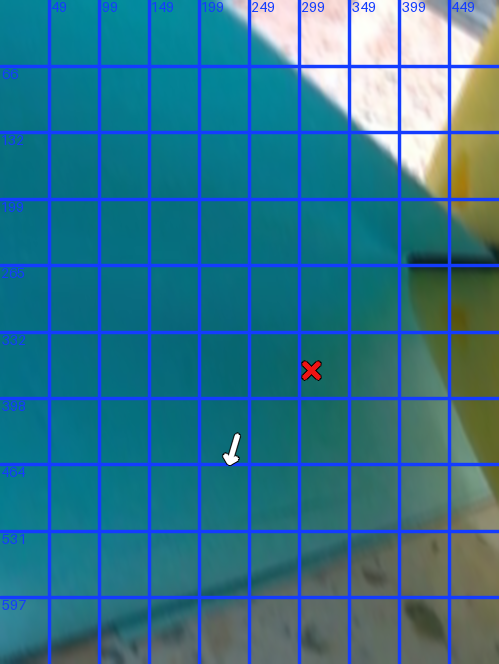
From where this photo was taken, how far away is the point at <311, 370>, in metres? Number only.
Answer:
0.091
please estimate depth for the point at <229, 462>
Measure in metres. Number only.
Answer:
0.078
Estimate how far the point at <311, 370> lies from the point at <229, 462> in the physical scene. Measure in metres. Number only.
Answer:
0.017
